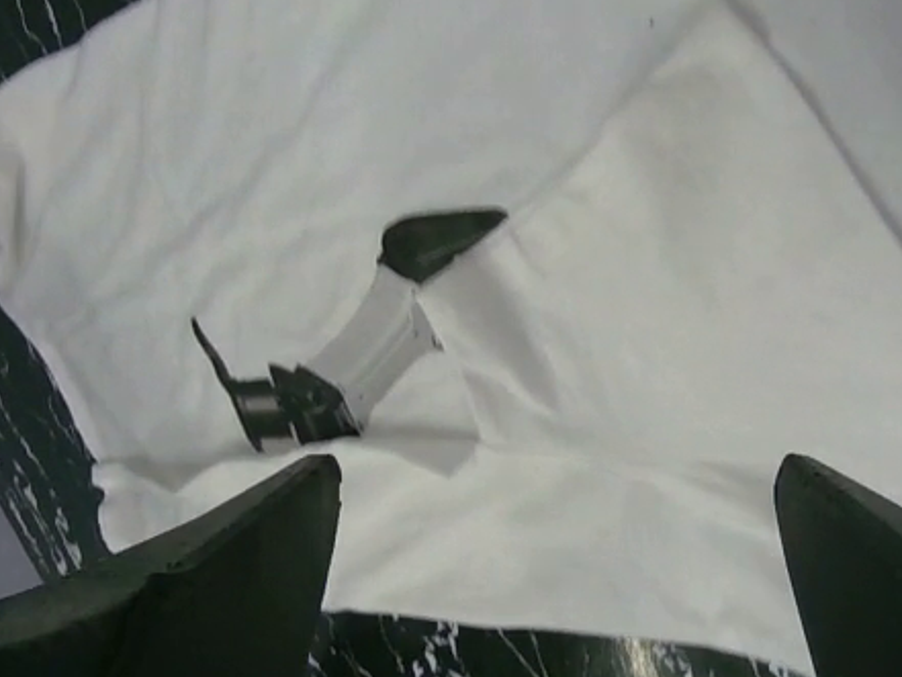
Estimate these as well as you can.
Right now, the cloth at (414, 41) is twenty-three centimetres from the gripper tips.
